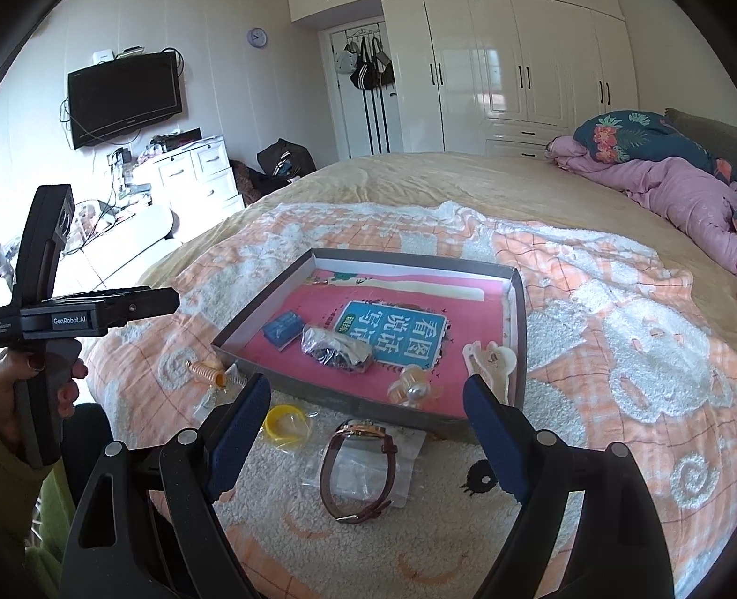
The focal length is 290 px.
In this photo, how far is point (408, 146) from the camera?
8.111 ft

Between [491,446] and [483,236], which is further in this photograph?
[483,236]

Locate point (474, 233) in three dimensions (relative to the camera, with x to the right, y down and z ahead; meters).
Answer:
(0.192, -0.120, 0.488)

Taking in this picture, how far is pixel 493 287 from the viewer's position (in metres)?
0.353

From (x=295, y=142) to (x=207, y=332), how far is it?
2749 mm

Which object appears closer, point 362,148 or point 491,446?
point 491,446

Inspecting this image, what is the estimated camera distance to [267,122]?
6.846 ft

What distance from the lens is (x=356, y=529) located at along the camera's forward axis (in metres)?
0.149

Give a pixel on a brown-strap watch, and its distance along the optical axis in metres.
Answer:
(358,464), 0.190 metres

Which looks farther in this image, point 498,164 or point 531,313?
point 498,164

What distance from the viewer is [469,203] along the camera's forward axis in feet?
2.234

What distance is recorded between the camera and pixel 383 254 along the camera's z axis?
402 mm

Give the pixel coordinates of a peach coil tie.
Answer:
(208, 373)

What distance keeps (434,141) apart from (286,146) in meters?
1.341

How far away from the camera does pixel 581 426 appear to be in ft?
0.569

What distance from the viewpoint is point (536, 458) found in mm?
61

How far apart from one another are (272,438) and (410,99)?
2.808 meters

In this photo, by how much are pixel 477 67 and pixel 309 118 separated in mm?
1805

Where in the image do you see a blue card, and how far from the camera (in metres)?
(283, 328), 0.306 metres

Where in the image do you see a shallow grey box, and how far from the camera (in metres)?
(262,300), 0.353 metres

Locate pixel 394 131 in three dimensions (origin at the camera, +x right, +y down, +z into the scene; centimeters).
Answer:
(30.1, -195.8, 293.9)

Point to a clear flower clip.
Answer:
(414, 392)
